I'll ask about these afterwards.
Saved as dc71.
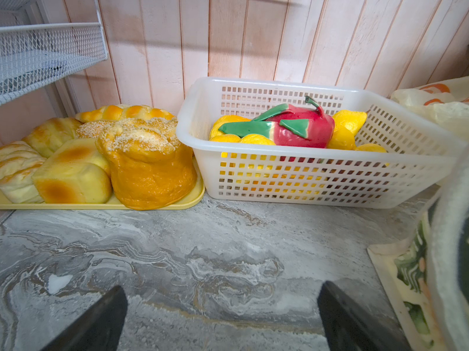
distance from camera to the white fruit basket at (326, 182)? ~24.8 cm
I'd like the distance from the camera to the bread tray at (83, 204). ~23.2 cm
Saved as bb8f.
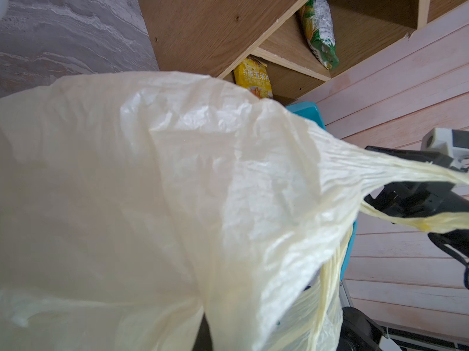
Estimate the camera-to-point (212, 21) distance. ~25.3 cm
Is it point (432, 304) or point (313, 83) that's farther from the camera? point (432, 304)
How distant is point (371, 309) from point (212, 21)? ~86.1 cm
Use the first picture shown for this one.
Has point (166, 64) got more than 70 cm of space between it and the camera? no
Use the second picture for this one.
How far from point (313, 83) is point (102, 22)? ~42.9 cm
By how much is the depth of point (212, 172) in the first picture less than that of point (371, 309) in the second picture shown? 43.0 cm
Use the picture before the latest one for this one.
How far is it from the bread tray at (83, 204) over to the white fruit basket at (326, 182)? ~30.1 cm
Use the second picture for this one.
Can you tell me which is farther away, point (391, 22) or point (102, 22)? point (391, 22)
